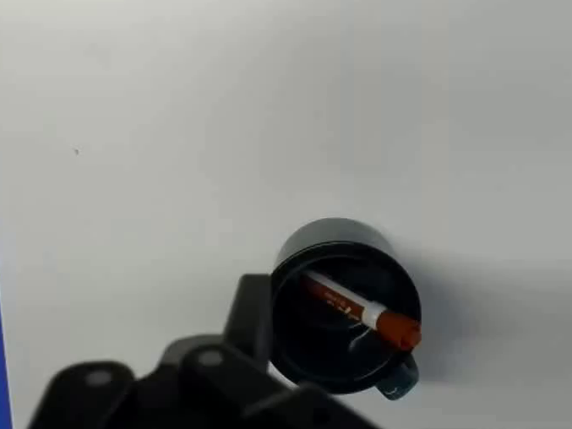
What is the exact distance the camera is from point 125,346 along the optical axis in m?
0.50

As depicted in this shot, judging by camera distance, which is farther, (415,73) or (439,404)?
(439,404)

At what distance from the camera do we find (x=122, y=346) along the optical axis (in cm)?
49.6

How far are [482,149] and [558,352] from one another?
0.575 feet

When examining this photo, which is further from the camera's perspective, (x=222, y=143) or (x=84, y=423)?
(x=222, y=143)

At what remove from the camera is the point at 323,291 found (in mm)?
418

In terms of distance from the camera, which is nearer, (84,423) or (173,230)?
(84,423)

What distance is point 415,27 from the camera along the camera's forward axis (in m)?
0.43

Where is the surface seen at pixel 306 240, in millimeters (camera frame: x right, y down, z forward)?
(13, 17, 403)

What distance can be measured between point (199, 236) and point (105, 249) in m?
0.07

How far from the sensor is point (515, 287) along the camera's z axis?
18.42 inches

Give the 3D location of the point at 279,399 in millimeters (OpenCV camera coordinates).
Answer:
(-1, 29, 95)

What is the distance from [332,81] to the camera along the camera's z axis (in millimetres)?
443

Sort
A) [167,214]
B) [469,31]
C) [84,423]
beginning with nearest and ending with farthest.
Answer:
[84,423] < [469,31] < [167,214]

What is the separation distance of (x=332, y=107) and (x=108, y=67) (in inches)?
6.37

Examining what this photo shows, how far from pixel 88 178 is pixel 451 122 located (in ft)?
0.89

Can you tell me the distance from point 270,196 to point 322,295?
0.09 m

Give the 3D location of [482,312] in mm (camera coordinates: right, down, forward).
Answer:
(153, 77, 474)

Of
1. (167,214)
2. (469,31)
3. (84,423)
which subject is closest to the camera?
(84,423)

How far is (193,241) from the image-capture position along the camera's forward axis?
1.557 feet

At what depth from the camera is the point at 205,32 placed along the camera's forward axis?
0.44 metres

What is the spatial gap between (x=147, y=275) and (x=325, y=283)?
0.15 meters

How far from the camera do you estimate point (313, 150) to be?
1.489 ft
